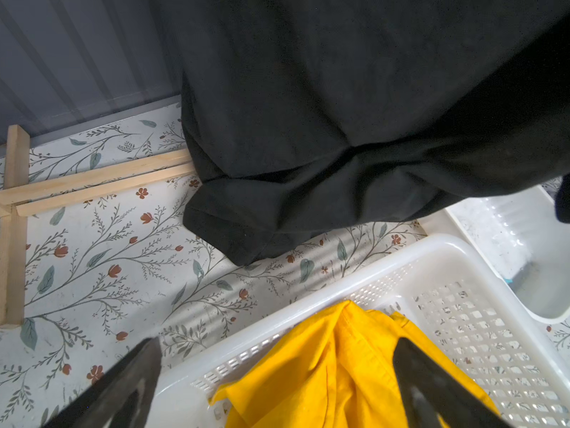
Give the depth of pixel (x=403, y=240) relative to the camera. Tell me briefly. Depth: 37.2 centimetres.
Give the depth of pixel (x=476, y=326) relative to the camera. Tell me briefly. Depth: 26.4 centimetres.
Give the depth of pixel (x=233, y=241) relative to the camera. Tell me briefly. Depth: 30.7 centimetres.
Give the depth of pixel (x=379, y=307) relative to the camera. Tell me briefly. Depth: 31.8 centimetres.
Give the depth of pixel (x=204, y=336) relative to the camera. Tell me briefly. Depth: 27.8 centimetres.
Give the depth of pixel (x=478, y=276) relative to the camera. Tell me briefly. Depth: 25.3 centimetres.
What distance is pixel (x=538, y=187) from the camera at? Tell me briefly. About 35.4 centimetres from the camera.
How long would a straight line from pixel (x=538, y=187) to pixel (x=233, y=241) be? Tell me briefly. approx 43.1 centimetres
